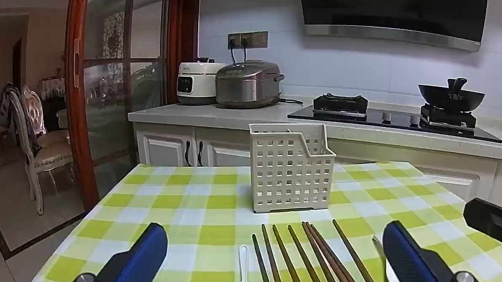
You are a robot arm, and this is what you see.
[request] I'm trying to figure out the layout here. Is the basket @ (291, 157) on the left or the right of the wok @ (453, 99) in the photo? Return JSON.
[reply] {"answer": "left"}
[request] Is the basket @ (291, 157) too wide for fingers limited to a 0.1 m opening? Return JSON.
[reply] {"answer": true}
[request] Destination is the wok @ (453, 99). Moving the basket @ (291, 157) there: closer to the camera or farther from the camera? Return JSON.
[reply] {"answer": "farther"}
